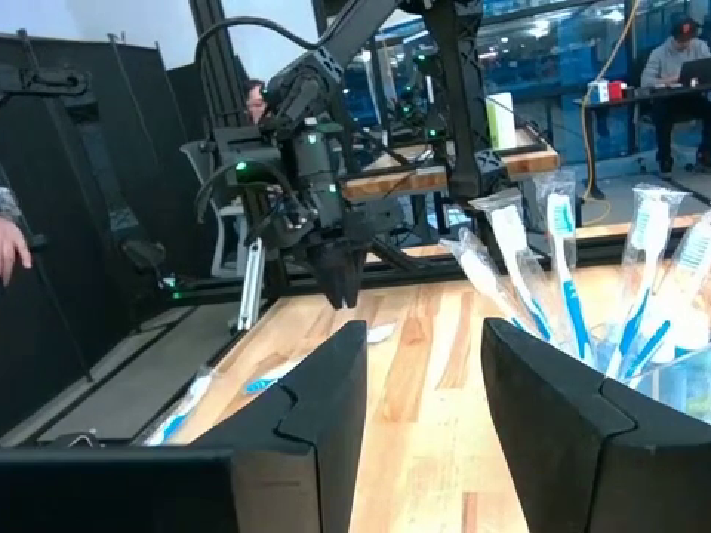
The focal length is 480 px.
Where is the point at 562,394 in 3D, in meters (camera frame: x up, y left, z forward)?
(-0.019, -0.031, 0.071)

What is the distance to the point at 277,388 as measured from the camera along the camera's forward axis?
7.3 centimetres

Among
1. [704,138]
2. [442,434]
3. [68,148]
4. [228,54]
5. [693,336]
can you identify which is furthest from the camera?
[704,138]

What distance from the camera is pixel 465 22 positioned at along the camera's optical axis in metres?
0.568

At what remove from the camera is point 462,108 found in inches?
23.25

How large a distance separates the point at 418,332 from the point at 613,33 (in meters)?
4.507

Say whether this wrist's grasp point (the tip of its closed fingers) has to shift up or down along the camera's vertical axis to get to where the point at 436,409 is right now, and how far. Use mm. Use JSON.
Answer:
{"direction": "down", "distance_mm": 114}

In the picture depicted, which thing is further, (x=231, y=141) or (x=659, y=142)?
(x=659, y=142)

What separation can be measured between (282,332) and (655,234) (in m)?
0.498

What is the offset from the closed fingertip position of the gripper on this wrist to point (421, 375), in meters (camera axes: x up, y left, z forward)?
(-0.095, -0.051, 0.392)

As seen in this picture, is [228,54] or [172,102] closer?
[228,54]

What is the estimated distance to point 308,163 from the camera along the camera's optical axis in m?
0.522

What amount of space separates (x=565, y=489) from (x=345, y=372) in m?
0.038

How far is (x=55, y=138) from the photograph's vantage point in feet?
8.837

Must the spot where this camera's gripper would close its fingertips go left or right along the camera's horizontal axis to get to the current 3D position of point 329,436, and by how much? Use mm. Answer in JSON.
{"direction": "left", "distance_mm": 21}

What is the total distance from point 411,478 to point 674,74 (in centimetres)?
463.1

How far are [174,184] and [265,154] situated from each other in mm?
3129

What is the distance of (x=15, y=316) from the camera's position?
237.3 centimetres

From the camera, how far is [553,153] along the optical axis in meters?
1.591

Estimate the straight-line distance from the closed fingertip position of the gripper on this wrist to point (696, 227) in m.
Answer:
0.255

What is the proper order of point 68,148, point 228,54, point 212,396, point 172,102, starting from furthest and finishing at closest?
point 172,102, point 68,148, point 228,54, point 212,396

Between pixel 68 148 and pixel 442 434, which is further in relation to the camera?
pixel 68 148

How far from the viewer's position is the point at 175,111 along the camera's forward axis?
3.493m

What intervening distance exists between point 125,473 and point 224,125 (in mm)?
739

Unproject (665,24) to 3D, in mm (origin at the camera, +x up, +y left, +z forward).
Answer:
(2047, -2620, 3850)

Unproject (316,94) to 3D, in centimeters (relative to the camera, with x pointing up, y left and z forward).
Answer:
(18.0, 4.0, 50.5)

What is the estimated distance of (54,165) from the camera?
2665 millimetres
